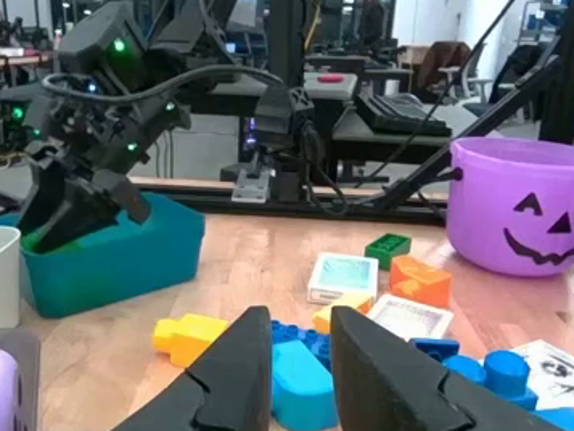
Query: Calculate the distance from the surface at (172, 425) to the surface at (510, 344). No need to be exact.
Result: ~47 cm
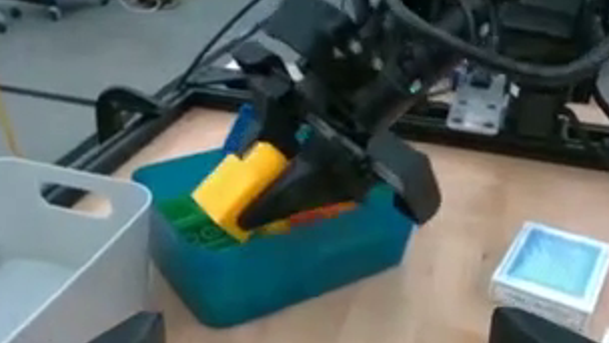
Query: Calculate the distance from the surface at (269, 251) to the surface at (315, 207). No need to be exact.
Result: ~4 cm
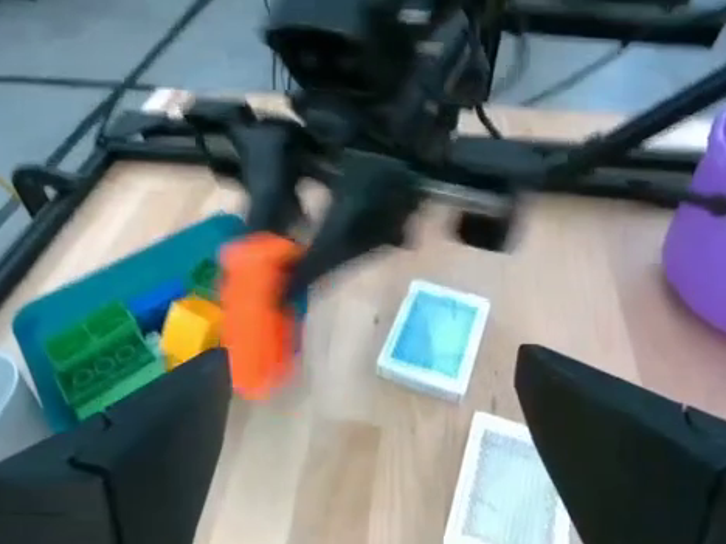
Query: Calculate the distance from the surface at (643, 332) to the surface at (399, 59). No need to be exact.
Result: ~31 cm
